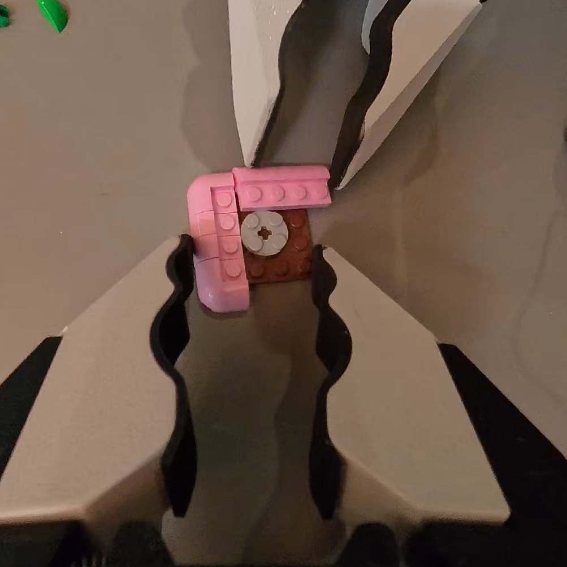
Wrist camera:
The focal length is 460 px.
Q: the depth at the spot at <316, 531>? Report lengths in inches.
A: 5.4
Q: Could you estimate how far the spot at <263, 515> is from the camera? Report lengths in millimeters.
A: 135
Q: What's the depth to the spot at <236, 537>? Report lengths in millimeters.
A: 132
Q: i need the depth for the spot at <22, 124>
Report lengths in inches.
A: 6.0
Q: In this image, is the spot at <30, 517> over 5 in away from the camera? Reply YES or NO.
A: NO
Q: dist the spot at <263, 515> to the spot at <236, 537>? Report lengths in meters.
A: 0.010
